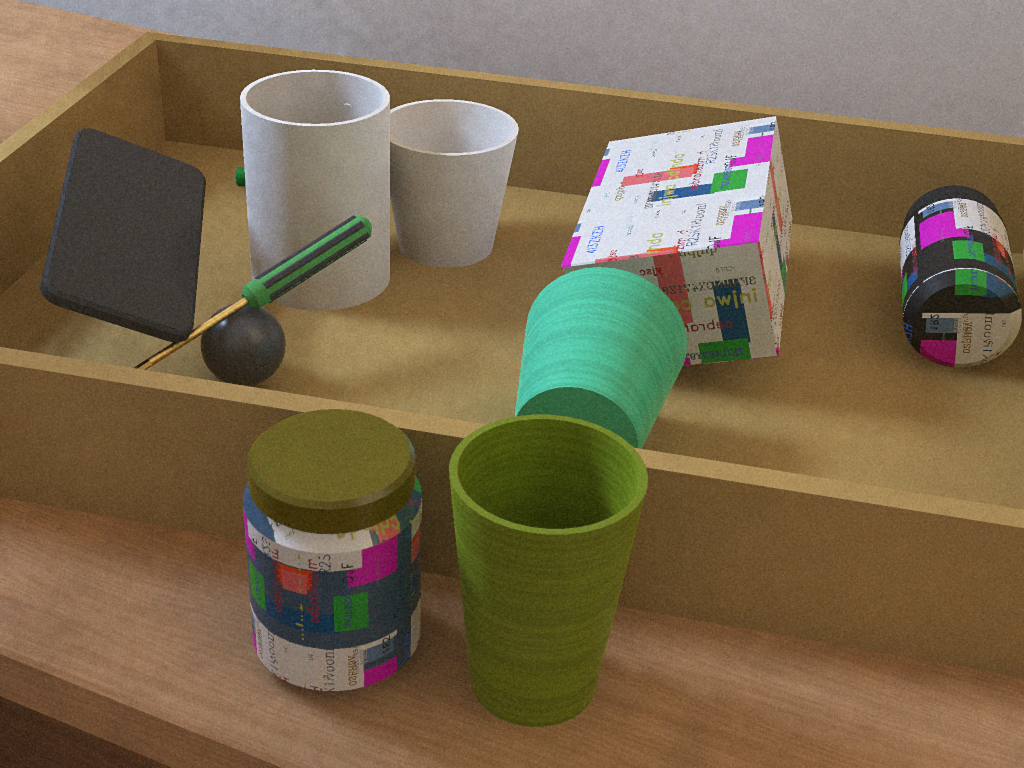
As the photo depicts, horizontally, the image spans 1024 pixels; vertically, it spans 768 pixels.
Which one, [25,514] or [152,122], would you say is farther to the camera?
[152,122]

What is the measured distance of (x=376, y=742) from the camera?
1.741ft

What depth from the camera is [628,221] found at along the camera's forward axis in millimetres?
741

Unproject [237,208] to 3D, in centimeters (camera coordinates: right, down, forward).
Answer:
(-17.4, -11.1, 89.2)

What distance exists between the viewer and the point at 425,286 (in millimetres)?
819

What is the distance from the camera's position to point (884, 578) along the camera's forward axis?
0.563 meters

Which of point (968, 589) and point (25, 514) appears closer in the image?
point (968, 589)

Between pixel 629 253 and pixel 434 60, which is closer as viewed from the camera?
pixel 629 253

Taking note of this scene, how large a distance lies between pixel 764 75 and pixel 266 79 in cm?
42.2

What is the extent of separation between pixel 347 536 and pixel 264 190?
0.307 meters

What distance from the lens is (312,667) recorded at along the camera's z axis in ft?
1.763

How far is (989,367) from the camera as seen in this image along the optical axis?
772 millimetres

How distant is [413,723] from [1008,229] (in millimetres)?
539

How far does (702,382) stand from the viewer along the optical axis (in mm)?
746

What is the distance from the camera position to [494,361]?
0.754 metres

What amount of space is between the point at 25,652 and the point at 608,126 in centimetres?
50.5

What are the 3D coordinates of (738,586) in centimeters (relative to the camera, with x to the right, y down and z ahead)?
(9.4, 8.4, 58.1)

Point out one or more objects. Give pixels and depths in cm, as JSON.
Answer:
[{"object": "jar", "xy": [958, 278], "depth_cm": 73.8}]
